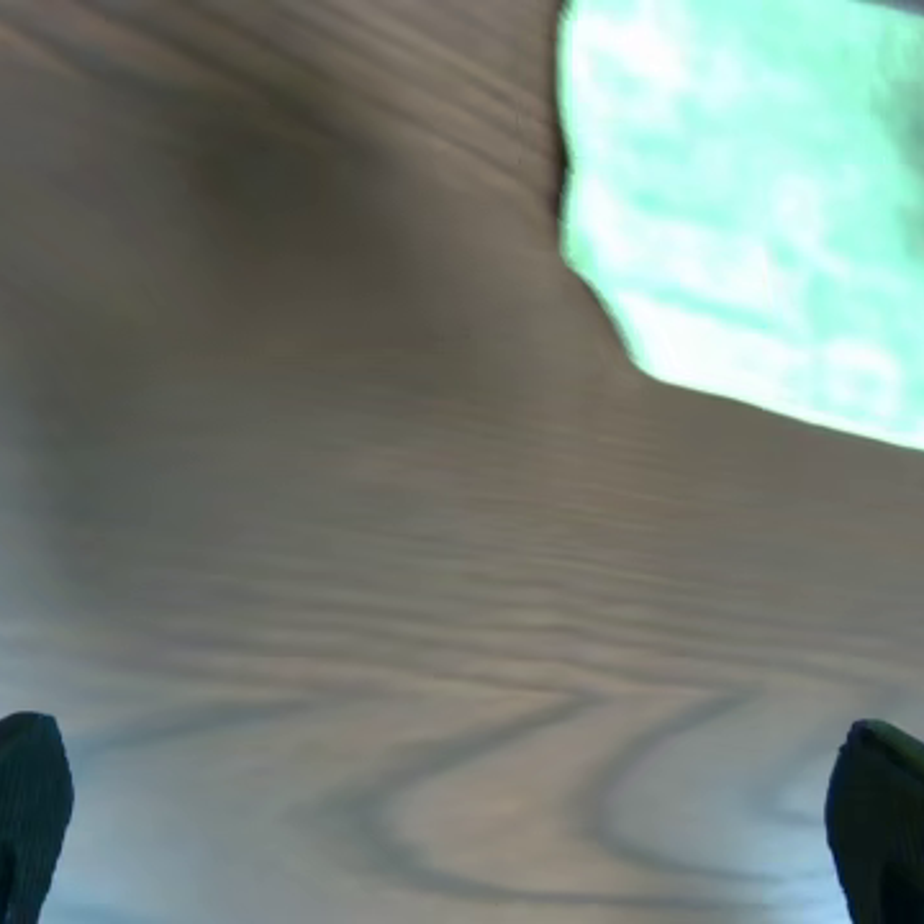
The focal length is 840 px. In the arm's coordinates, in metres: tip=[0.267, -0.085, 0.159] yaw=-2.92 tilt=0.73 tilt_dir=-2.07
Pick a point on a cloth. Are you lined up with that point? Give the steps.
Cloth: pixel (796, 129)
Where the gripper would land if lowered straight down: (136, 613)
Offset right in the picture ~ 0.292 m
Offset up in the picture ~ 0.216 m
Picture right, in the arm's axes = (cos(yaw), sin(yaw)) = (cos(-2.92), sin(-2.92)) = (-0.976, -0.220)
Picture up, in the arm's axes = (-sin(yaw), cos(yaw)) = (0.220, -0.976)
Move = offset right * picture right + offset up * picture up = 0.292 * (-0.976, -0.220) + 0.216 * (0.220, -0.976) = (-0.237, -0.275) m
Target = tip + move = (0.267, -0.085) + (-0.237, -0.275) = (0.030, -0.360) m
Distance to move = sqrt((-0.237)**2 + (-0.275)**2) = 0.363 m
Lined up (within 0.02 m)? 0.363 >= 0.02, so no
